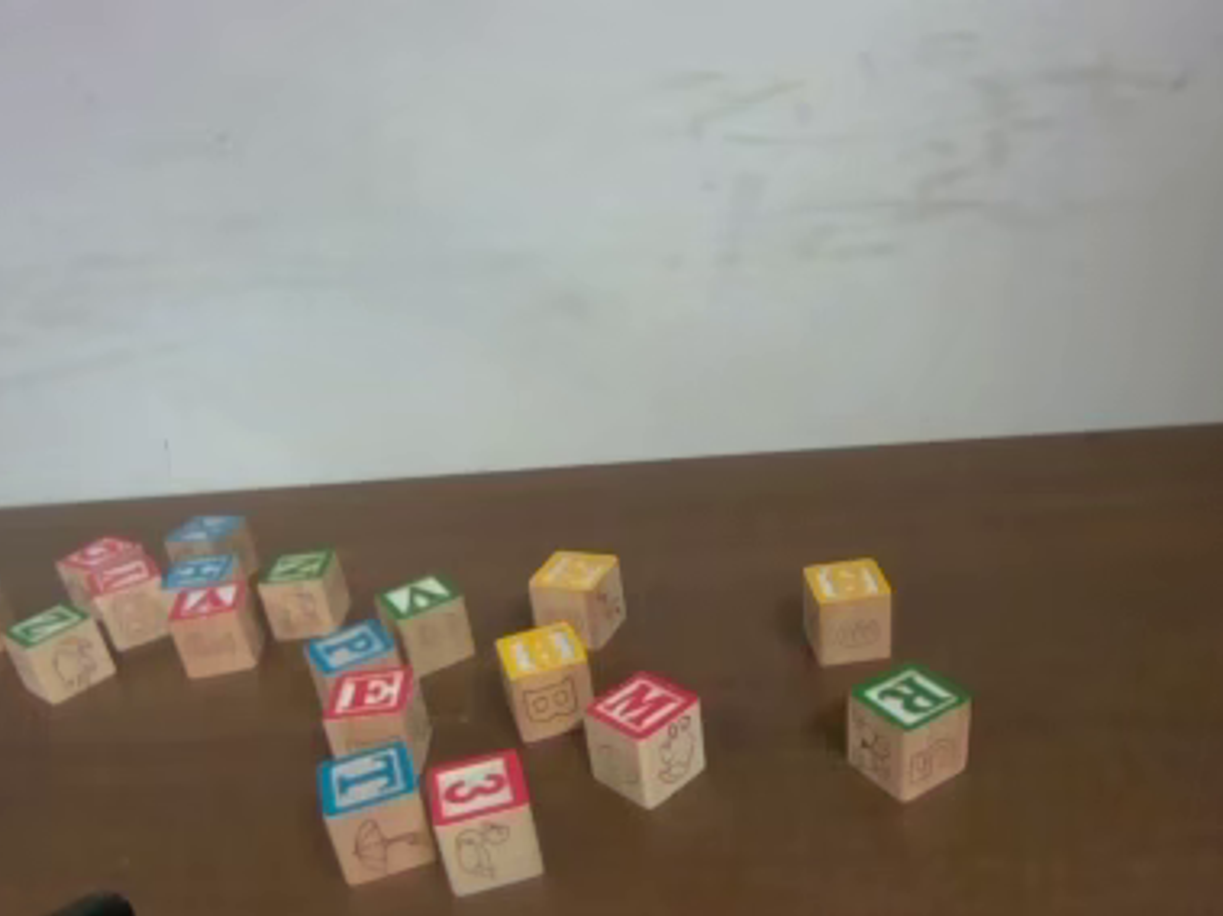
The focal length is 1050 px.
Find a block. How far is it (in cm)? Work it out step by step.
Position in the image: (911, 707)
Edges: (902, 798), (913, 666)
Size in pixels = √((913 − 902)² + (798 − 666)²) = 132 px
Physical size ≈ 4.5 cm
Depth = focal length × physical size / size in pixels = 1050 × 4.5 / 132 = 35.8 cm
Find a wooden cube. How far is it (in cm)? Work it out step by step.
Position in the image: (646, 743)
Edges: (643, 675), (643, 804)
Size in pixels = 804 − 675 = 129 px
Physical size ≈ 4.5 cm
Depth = focal length × physical size / size in pixels = 1050 × 4.5 / 129 = 36.6 cm
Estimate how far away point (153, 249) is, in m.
0.582
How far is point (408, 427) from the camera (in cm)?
62.9
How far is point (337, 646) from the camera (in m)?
0.415
